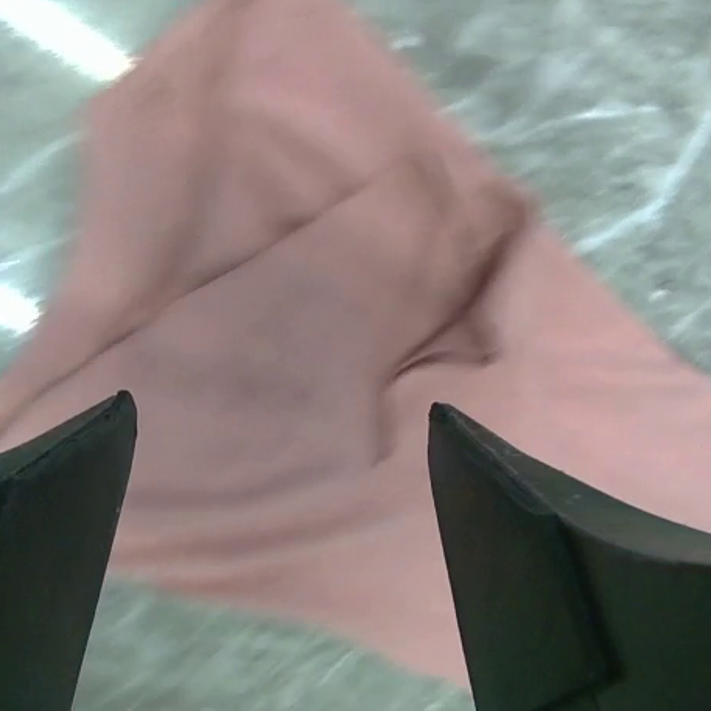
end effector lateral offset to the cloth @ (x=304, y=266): right: 0.5cm
